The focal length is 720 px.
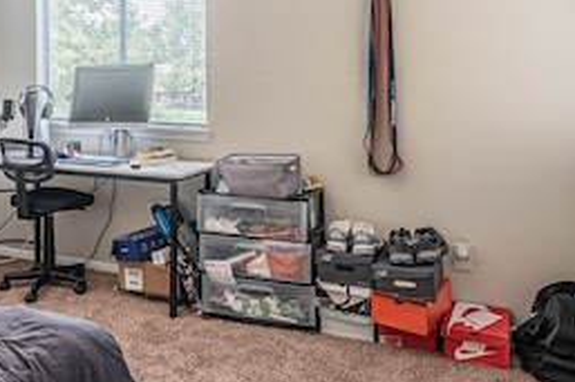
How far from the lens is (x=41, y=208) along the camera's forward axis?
3663 millimetres

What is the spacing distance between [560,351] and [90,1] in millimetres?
3054

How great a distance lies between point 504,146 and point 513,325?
2.62 ft

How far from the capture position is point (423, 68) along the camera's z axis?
3.56 meters

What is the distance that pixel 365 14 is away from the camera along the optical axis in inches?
142

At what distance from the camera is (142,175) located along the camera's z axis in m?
3.49

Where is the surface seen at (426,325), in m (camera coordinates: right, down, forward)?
(0.56, 0.54, 3.28)

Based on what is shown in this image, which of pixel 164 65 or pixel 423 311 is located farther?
pixel 164 65

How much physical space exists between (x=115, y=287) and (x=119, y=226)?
39 centimetres

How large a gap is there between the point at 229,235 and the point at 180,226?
0.34m

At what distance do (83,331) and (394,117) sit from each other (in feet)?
6.54

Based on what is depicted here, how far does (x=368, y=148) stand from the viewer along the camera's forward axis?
3674 mm

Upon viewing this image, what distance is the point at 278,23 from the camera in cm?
377

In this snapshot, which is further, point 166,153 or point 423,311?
point 166,153

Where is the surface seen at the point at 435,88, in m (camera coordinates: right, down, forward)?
(0.69, -0.51, 3.55)

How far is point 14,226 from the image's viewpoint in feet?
14.9

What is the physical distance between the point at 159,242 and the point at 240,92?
0.92m

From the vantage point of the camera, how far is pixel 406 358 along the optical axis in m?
3.30

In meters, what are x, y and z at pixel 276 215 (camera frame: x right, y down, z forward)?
(-0.07, 0.11, 3.56)

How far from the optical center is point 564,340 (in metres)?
3.13
